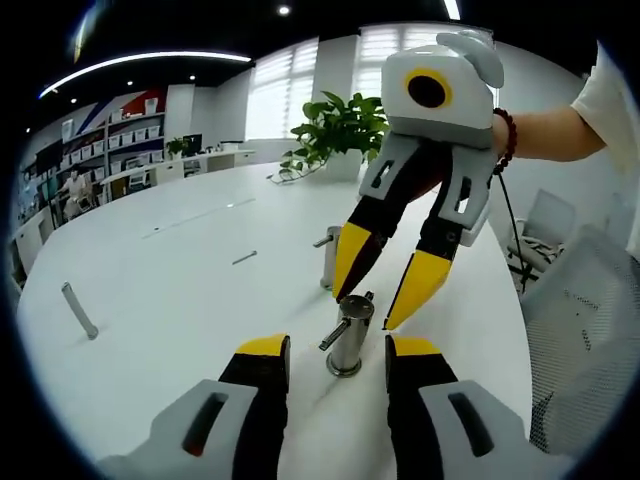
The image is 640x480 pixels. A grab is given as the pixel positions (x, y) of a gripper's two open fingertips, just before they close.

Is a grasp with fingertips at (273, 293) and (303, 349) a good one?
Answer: No

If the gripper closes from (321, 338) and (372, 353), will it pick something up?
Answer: Yes

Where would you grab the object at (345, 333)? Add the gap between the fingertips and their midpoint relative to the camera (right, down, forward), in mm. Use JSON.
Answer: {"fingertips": [[324, 333], [372, 349]], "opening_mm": 32, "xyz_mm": [8, 60, 121]}

